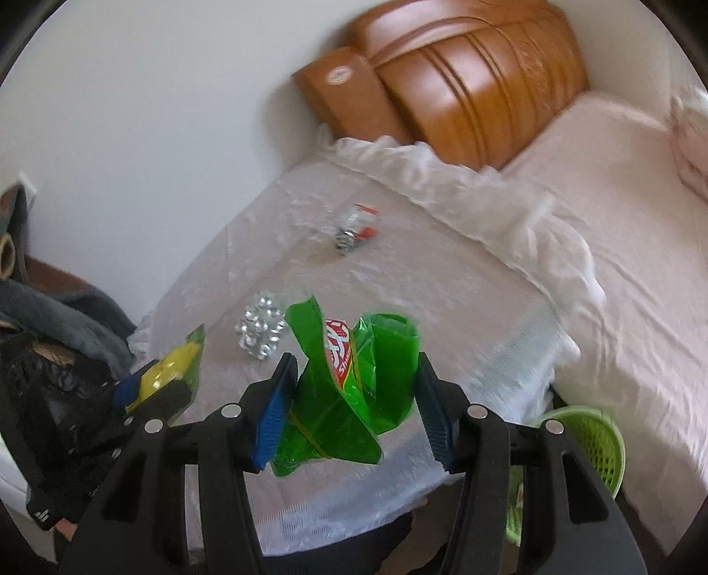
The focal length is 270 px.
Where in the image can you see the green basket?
[593,447]

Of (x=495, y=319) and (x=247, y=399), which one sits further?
(x=495, y=319)

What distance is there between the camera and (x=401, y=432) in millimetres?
201

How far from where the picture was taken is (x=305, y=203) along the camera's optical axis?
17.54 inches

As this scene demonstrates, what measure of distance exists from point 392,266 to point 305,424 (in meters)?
0.22

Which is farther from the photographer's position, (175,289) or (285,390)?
(175,289)

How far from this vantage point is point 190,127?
426 millimetres

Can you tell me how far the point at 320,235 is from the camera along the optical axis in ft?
1.24

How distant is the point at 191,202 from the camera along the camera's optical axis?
0.52m

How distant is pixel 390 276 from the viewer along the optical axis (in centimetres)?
28.8

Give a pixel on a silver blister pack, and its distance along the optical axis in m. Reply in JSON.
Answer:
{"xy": [261, 332], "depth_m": 0.295}

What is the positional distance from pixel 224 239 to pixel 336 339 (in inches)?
21.22

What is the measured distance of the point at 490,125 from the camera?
0.57 metres

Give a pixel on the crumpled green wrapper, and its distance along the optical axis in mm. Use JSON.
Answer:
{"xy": [354, 385], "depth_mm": 102}

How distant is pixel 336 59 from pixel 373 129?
0.594 feet

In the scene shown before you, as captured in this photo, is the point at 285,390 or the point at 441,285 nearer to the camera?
the point at 285,390

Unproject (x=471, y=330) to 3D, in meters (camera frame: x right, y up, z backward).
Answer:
(0.102, -0.034, -0.218)

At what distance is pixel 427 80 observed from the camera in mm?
468

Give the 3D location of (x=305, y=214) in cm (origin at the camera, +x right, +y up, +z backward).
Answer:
(-7.8, 12.5, -42.7)

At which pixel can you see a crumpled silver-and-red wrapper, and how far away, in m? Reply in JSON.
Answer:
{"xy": [356, 228], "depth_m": 0.314}

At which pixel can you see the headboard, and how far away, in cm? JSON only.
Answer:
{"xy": [465, 75], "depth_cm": 48.3}

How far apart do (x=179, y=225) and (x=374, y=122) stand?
497mm
